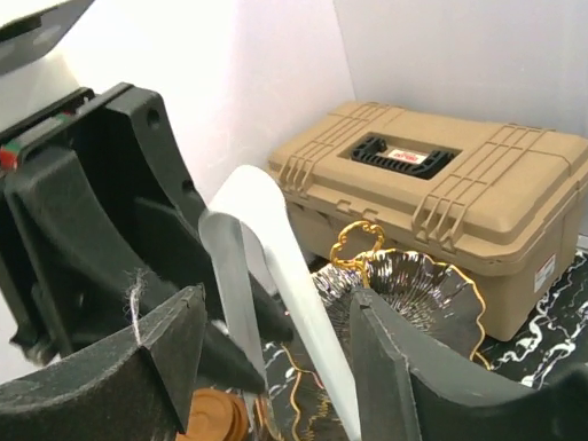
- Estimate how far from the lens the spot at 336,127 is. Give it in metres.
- about 0.824 m
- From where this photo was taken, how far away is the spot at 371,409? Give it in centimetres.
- about 10.0 cm
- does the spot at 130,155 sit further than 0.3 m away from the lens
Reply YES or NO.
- NO
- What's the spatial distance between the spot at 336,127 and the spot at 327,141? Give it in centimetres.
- about 4.4 cm
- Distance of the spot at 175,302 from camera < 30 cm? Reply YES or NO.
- YES
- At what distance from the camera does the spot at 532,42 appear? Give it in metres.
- about 0.677 m
